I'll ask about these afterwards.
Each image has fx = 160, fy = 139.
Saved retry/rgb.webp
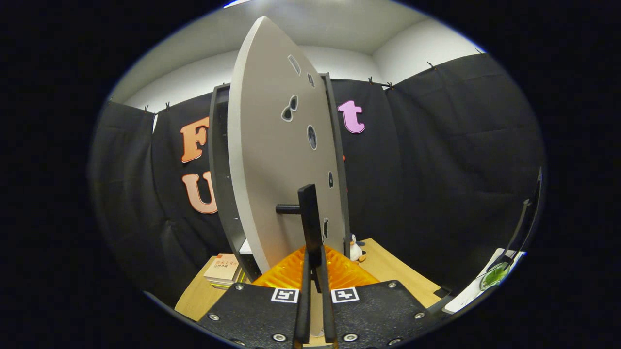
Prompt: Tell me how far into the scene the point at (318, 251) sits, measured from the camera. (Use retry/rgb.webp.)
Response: ~4.9 inches

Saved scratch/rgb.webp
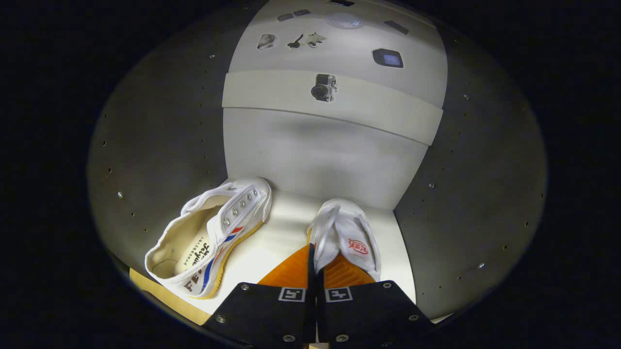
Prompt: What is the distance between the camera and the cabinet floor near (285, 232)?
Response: ~8.4 inches

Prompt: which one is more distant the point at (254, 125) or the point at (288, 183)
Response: the point at (288, 183)

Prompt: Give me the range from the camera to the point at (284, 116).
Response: ~8.1 inches

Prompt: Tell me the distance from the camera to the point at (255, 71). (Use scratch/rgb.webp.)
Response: ~6.5 inches

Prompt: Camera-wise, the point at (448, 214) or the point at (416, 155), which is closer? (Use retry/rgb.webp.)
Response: the point at (448, 214)

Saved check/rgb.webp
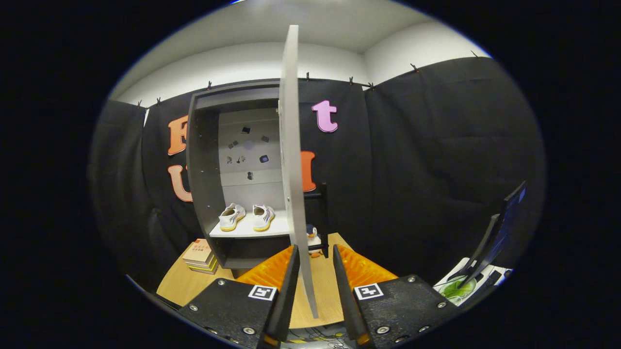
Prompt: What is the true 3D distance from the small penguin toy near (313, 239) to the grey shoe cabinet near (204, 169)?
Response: ~25.9 inches

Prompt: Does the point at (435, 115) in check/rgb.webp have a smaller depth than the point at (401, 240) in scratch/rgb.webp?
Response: no

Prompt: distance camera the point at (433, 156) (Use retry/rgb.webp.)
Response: ~31.0 inches

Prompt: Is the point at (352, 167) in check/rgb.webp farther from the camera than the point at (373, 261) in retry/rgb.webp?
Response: yes

